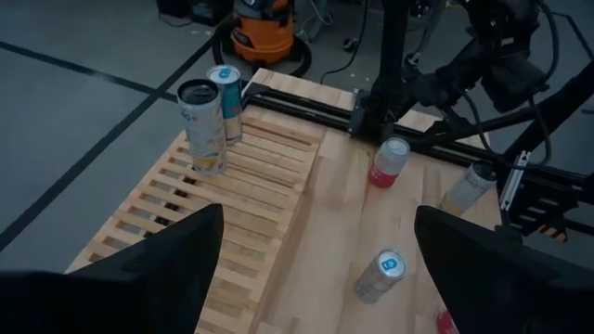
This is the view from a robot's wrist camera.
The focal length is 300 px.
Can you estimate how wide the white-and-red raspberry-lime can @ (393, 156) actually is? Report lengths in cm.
6.7 cm
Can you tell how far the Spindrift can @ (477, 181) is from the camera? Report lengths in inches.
23.8 in
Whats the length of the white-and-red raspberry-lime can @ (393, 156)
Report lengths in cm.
12.7 cm
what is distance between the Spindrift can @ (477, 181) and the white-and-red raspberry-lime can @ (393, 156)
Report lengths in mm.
173 mm
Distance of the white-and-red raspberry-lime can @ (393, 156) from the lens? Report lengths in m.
0.662 m
